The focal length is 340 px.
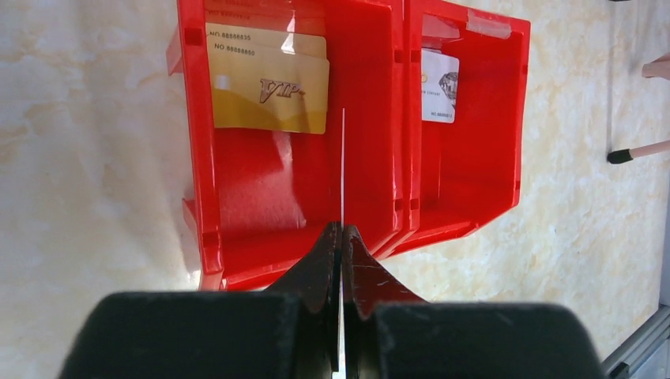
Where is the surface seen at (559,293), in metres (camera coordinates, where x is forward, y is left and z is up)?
(0.493, -0.320, -0.151)

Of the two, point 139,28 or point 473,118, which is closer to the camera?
point 139,28

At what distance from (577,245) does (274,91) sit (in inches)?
19.67

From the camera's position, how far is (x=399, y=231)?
21.9 centimetres

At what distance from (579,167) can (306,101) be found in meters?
0.422

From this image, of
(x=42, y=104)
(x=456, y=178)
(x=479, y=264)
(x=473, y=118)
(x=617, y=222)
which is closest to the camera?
(x=42, y=104)

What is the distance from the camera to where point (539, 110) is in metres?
0.403

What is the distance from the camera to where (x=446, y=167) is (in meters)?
0.318

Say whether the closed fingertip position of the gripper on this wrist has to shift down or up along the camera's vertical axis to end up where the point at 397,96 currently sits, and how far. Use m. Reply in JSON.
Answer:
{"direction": "up", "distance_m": 0.074}

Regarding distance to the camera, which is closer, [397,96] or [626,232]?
[397,96]

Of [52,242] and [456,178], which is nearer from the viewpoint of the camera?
[52,242]

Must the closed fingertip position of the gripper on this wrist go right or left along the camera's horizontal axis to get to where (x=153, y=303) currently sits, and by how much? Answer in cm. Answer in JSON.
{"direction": "left", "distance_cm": 1.8}

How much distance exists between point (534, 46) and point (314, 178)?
0.307 m

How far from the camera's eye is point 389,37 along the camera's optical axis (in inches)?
7.66

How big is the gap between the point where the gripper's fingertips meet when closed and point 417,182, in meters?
0.083

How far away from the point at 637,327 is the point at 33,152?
937 millimetres

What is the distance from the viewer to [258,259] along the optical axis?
218 mm

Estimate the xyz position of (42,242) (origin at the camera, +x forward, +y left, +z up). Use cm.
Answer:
(19.1, 16.9, -3.0)

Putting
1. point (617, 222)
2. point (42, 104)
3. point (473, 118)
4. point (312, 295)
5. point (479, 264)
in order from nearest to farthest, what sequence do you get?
point (312, 295) → point (42, 104) → point (473, 118) → point (479, 264) → point (617, 222)

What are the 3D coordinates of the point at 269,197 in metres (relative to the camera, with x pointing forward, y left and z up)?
(0.250, 0.052, -0.006)

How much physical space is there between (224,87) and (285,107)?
42 mm

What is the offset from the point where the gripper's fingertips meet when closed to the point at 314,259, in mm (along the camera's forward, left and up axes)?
(-49, 8, -1)

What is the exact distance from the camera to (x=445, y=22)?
0.214 meters

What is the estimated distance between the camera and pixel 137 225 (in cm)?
21.3

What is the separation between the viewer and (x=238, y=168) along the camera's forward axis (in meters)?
0.235

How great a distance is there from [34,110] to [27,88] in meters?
0.011

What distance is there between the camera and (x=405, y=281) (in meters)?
0.335
